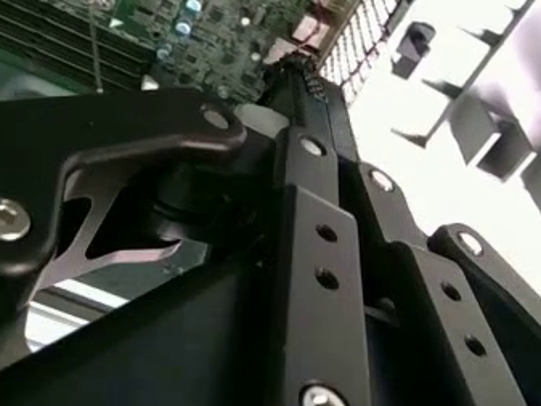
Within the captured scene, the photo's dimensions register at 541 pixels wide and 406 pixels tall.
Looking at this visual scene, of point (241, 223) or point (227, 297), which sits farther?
point (241, 223)

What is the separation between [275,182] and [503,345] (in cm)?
4.8

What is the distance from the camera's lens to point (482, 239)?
12.9cm

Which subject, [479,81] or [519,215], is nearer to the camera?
[479,81]

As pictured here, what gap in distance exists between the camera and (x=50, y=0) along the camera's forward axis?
344 mm

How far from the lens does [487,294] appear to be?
4.52 inches

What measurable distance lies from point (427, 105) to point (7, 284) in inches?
14.25

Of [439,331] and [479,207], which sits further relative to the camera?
[479,207]

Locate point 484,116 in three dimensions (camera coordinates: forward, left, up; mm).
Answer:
(379, -128, 52)

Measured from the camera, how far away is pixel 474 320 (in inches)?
3.75

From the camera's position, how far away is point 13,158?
8.4cm

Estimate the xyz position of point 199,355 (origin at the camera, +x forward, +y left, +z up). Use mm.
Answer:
(76, 8, -18)

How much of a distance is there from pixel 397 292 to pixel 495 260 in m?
0.031

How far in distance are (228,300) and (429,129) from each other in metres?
0.350

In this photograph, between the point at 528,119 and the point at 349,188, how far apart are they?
31.2 cm

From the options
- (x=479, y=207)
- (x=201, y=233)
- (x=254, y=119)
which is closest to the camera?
(x=201, y=233)

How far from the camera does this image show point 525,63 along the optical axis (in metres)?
0.377

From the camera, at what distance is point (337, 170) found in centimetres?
12.1

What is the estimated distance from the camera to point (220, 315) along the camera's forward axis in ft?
0.271

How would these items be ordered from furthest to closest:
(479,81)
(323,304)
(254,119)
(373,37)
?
(479,81), (373,37), (254,119), (323,304)

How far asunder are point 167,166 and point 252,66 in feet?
0.888

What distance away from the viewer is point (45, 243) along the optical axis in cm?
7.5

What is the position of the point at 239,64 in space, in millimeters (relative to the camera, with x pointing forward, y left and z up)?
(367, 18, 81)
